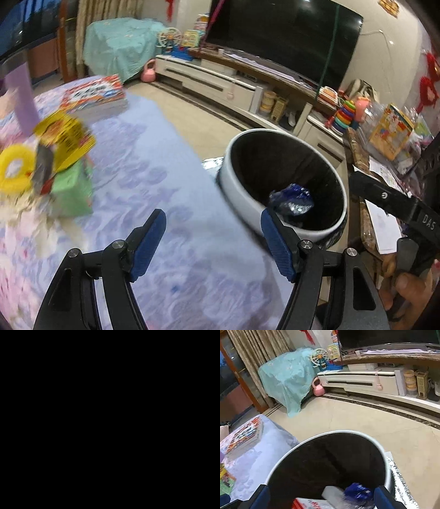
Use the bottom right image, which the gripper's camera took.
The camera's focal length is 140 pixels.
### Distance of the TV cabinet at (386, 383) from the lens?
~107.1 centimeters.

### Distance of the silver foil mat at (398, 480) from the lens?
~41.6 centimeters.

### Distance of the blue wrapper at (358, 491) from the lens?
~19.5 centimeters.

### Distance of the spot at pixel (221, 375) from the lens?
~289.1 centimeters.

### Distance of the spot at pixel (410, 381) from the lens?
~92.7 centimeters.

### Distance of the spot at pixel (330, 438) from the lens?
~26.4 centimeters.

